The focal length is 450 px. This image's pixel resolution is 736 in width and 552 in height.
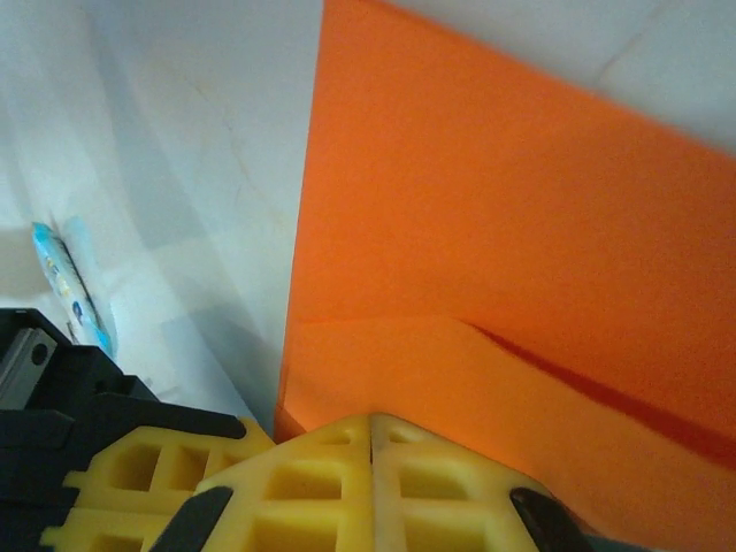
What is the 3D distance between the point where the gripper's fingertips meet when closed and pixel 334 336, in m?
0.022

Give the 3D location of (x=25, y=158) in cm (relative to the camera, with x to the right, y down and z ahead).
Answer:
(-35.6, -12.4, 46.8)

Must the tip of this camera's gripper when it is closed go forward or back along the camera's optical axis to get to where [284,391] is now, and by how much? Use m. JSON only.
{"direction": "forward", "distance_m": 0.030}

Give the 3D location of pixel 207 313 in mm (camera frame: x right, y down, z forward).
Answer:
(-56, 13, 160)

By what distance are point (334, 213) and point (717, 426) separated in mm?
63

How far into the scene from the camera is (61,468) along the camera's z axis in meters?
0.100

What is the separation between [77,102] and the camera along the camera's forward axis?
222 mm

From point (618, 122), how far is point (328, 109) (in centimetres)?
4.8

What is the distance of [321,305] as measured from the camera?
0.097 meters

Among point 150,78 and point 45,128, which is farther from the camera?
point 45,128

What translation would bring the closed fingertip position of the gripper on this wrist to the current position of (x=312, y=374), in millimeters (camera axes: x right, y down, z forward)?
(-14, -10, 14)

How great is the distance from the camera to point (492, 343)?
66 mm

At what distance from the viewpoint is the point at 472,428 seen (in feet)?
0.242

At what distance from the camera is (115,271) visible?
0.269 m

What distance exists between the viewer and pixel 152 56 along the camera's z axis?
13.3 cm

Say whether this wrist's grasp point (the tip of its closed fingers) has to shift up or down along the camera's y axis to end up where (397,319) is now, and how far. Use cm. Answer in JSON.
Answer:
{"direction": "up", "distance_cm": 2.6}

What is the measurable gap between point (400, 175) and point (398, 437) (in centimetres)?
4.6

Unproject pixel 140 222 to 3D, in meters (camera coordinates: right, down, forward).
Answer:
(-0.097, -0.023, 0.194)

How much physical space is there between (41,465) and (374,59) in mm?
109

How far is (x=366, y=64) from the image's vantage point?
0.225ft

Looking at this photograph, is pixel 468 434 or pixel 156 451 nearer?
pixel 468 434

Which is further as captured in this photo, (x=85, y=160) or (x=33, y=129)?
(x=33, y=129)

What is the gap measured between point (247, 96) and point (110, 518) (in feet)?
0.314

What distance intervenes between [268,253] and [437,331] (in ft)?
0.176

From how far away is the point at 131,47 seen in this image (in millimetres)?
144

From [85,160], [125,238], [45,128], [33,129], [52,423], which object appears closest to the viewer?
[52,423]

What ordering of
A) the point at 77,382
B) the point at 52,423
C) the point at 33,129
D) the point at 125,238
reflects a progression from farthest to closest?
the point at 33,129 → the point at 125,238 → the point at 77,382 → the point at 52,423
